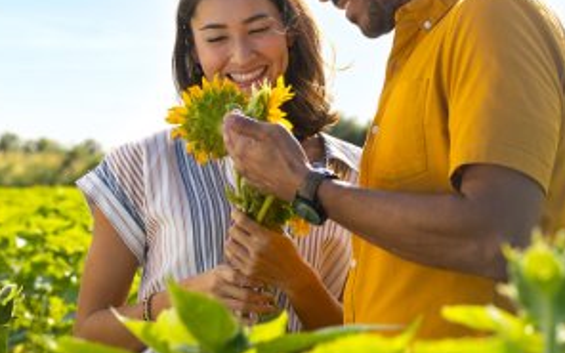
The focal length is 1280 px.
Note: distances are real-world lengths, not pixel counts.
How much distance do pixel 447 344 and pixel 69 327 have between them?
18.3 ft

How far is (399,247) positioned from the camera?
6.62 ft

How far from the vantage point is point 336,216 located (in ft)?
6.89

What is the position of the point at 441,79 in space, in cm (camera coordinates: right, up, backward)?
(27, 16, -212)

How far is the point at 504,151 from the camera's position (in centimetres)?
191

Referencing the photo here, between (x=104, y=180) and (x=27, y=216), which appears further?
(x=27, y=216)

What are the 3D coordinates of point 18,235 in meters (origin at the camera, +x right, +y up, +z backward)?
(-1.48, -0.33, -7.38)

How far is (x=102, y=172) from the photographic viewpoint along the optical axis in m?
3.26

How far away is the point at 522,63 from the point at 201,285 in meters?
0.98

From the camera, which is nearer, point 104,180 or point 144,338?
point 144,338

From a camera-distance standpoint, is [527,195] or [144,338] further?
[527,195]

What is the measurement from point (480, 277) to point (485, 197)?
10.4 inches

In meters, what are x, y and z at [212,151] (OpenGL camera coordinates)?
(-0.13, 0.05, -2.44)

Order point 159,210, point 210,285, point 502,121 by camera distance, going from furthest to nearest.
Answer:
point 159,210 → point 210,285 → point 502,121

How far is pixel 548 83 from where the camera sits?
200 centimetres

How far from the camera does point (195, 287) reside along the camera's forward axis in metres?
2.72

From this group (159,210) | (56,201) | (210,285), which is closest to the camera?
(210,285)

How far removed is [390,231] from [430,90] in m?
0.28

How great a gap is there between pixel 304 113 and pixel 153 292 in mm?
611

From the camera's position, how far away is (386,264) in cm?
224

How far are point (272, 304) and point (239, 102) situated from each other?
435 millimetres

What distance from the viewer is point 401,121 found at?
2.21 meters

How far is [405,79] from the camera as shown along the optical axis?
2.24 meters
